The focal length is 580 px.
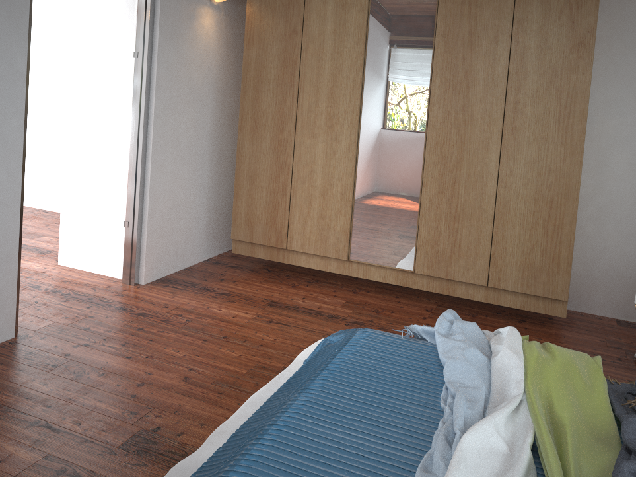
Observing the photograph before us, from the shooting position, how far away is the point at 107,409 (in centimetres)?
236

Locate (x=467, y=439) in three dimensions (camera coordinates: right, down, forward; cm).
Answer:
(39, 52, 163)

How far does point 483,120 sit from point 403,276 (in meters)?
1.10

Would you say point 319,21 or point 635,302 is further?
point 319,21

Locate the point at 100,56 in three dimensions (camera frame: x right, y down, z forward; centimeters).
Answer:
(-141, -117, 358)

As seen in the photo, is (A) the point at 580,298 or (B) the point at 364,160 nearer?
(B) the point at 364,160

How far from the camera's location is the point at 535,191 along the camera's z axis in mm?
3303

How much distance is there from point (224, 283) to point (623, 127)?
9.04ft

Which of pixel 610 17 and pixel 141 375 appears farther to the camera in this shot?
pixel 610 17

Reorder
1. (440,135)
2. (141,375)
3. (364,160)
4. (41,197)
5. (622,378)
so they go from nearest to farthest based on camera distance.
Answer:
1. (141,375)
2. (622,378)
3. (440,135)
4. (364,160)
5. (41,197)

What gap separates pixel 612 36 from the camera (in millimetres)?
3489

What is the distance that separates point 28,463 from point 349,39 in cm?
273

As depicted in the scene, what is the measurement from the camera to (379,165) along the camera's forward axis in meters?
3.63

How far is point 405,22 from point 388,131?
684mm

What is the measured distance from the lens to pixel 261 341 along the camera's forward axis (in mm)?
3081

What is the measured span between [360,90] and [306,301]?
1.36 metres

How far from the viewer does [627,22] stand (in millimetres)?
3443

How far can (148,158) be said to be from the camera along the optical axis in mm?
3572

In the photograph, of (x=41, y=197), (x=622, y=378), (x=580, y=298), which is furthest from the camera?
(x=41, y=197)

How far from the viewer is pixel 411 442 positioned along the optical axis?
1759 mm

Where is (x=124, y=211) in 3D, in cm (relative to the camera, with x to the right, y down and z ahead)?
(-124, -18, 372)

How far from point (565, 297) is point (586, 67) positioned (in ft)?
4.25

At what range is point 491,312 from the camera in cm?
377
